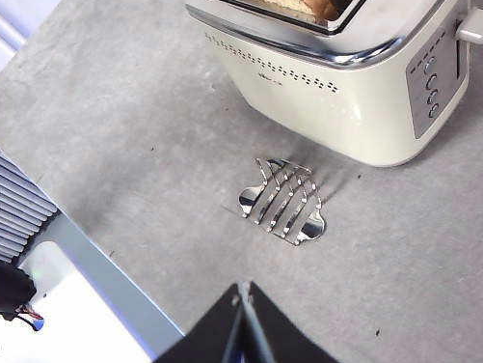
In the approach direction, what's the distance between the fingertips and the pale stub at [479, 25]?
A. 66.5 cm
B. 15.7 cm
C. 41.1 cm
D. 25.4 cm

D.

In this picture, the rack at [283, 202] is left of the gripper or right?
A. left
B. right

B.

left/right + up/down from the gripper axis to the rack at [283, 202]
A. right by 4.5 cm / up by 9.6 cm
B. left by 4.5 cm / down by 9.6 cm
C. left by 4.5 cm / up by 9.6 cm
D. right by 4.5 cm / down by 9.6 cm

D.

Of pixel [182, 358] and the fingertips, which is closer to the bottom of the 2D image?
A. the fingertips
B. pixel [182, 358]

B.

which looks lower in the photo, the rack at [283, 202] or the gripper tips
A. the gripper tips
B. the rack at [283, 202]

A.

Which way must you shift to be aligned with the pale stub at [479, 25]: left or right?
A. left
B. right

B.

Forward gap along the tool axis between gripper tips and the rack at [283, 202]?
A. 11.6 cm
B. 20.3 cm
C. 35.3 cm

C.

